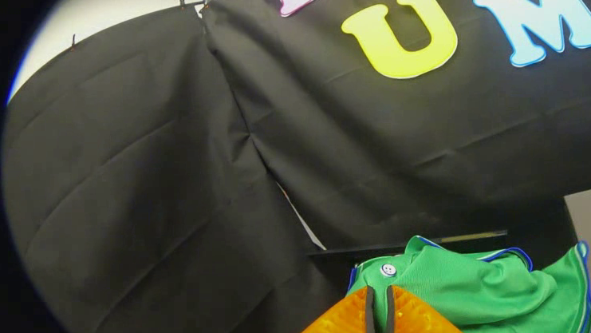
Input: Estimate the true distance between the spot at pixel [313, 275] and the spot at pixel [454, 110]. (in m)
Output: Approximately 0.788 m.
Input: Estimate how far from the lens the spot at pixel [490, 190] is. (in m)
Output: 0.623 m from the camera.
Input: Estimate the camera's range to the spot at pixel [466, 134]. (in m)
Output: 0.626 m from the camera.
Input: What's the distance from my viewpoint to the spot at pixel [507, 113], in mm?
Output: 542 mm.
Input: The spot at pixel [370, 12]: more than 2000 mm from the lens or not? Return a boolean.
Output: False
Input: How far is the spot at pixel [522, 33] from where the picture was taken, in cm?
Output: Its depth is about 42.9 cm.
